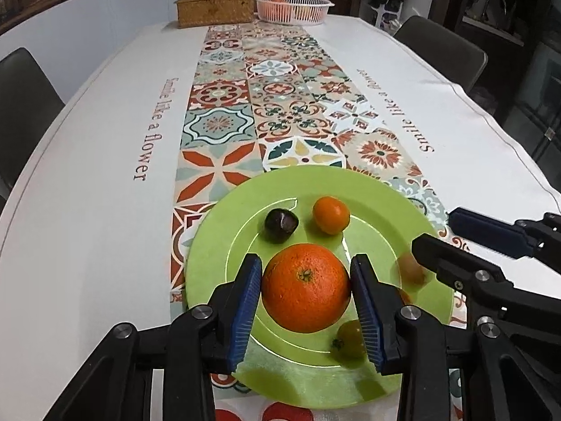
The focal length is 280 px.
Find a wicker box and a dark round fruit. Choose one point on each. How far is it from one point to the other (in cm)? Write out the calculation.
Wicker box: at (235, 6), depth ≈ 71.1 cm
Dark round fruit: at (280, 223), depth ≈ 22.4 cm
Difference across the image ≈ 64.2 cm
Depth difference = 71.1 − 22.4 = 48.7 cm
Straight-line distance = √(difference across the image² + depth difference²) = √(64.2² + 48.7²) = 80.6 cm
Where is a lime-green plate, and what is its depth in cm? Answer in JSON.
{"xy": [287, 367], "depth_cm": 15.7}
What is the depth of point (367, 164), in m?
0.324
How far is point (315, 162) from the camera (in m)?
0.316
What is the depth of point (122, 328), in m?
0.062
